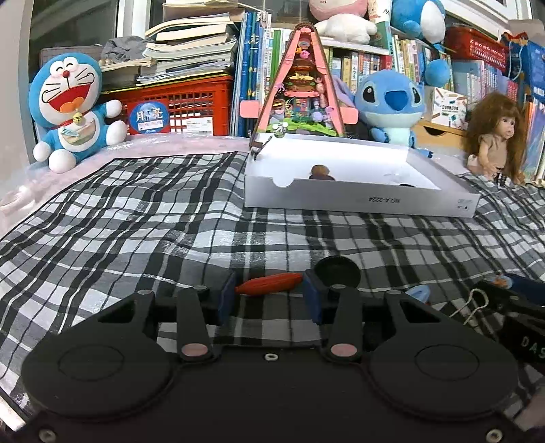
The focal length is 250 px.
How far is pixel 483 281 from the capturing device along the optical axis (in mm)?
158

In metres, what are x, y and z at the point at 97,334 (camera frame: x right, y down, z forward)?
(-0.051, 0.035, 0.056)

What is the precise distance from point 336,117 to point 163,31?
0.40 m

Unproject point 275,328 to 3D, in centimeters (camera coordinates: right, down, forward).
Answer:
(0.3, 6.6, 13.9)

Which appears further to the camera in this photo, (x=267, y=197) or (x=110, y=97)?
(x=110, y=97)

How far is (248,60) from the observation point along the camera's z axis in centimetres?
46.1

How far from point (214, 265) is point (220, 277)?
0.041 ft

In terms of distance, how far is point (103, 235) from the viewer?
20.0cm

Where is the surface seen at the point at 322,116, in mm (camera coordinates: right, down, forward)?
(92, -177, 427)

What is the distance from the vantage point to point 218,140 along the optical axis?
0.47 metres

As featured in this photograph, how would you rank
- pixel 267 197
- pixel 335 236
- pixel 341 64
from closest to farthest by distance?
pixel 335 236
pixel 267 197
pixel 341 64

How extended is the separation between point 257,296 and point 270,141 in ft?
1.07

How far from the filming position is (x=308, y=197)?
24.9cm

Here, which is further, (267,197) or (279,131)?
(279,131)

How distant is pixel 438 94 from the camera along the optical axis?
47.3 cm

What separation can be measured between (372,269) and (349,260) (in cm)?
2.5

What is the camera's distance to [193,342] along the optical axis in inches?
2.41

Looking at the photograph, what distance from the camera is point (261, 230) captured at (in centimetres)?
21.5

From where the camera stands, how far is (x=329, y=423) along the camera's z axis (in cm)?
3.6

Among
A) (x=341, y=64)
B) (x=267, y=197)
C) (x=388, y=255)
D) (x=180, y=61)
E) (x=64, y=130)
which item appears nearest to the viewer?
(x=388, y=255)

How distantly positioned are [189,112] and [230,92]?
0.10 metres

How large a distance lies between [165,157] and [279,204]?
25.2 centimetres

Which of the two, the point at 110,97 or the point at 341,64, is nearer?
the point at 110,97
